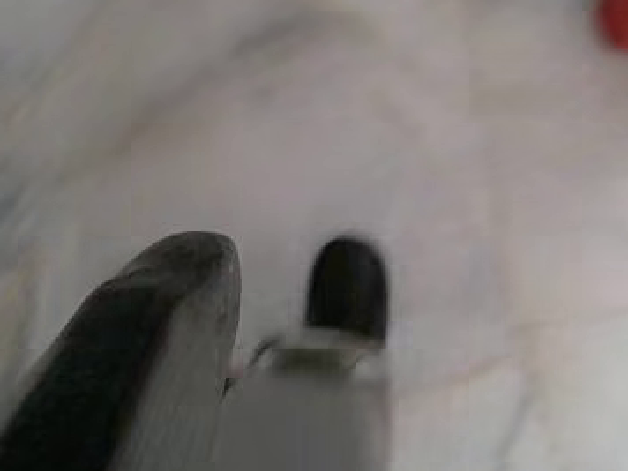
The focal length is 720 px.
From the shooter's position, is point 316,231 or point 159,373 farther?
point 316,231

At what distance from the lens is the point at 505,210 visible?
2.073 feet

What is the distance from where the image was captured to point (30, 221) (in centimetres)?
68.7

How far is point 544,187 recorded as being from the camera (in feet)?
2.054

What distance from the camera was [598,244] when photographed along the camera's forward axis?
24.33 inches

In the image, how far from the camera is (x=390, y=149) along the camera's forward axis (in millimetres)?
645

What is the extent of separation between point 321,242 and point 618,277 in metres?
0.266

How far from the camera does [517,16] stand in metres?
0.636

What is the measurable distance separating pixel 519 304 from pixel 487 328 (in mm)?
35

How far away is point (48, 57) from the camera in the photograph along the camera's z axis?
685mm

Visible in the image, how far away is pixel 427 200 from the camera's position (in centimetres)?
64.3

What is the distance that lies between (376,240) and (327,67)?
0.163 meters

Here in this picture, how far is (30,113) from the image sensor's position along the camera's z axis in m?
0.685

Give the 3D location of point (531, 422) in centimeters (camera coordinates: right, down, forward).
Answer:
(19.0, 16.3, 62.4)

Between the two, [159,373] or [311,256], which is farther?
[311,256]

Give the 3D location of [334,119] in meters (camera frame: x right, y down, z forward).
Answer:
(0.018, -0.107, 0.648)

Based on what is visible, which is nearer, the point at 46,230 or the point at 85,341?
the point at 85,341

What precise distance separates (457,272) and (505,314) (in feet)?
0.182

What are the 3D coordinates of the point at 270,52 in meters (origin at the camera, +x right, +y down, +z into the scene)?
(-0.039, -0.168, 0.649)

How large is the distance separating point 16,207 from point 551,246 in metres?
0.495

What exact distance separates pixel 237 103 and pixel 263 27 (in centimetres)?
7.3
